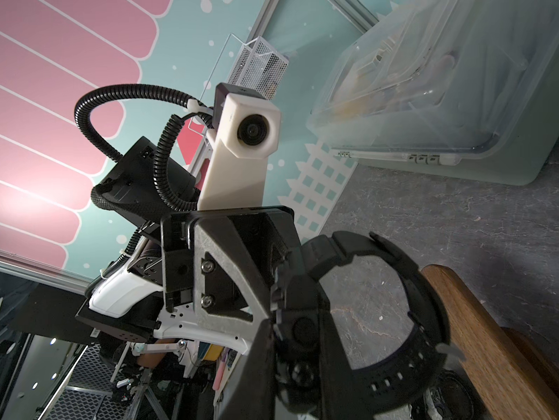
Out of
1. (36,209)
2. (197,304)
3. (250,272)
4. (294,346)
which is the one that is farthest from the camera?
(36,209)

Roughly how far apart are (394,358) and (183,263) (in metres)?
0.132

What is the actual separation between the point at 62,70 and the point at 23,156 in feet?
0.739

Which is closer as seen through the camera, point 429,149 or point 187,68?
point 429,149

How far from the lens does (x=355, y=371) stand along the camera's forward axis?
0.326ft

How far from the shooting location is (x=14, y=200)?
643 mm

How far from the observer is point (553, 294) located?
0.244 m

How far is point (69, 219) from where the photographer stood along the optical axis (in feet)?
2.225

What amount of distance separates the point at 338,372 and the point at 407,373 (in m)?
0.057

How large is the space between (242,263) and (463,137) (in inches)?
11.56

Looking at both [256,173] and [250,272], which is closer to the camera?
[250,272]

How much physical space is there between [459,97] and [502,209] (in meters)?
0.180

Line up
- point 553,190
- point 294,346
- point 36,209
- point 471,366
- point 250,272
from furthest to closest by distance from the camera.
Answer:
point 36,209 > point 553,190 > point 471,366 > point 250,272 > point 294,346

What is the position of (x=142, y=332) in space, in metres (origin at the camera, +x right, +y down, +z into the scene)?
(-0.240, 0.199, 0.430)

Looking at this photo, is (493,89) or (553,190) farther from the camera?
(553,190)

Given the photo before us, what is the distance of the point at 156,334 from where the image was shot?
44.1 cm

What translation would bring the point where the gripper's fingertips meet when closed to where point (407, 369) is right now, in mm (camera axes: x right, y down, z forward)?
(53, 19, 9)

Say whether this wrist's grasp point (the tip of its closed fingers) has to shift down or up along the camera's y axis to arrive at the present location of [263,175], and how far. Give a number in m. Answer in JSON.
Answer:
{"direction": "up", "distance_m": 0.072}

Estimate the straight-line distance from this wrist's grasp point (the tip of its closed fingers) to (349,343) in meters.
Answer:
0.444

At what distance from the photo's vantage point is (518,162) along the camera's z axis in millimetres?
268

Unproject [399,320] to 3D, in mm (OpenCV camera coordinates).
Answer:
(204, 174, 391)

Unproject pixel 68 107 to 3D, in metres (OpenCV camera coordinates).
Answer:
(-0.523, -0.237, 0.603)

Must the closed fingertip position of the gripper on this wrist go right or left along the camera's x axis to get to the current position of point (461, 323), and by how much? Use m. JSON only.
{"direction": "right", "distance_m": 0.184}

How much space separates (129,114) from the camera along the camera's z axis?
628mm

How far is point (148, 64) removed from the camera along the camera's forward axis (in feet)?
1.976

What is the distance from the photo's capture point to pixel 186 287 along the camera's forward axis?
16.4cm

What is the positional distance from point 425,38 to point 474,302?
0.286 metres
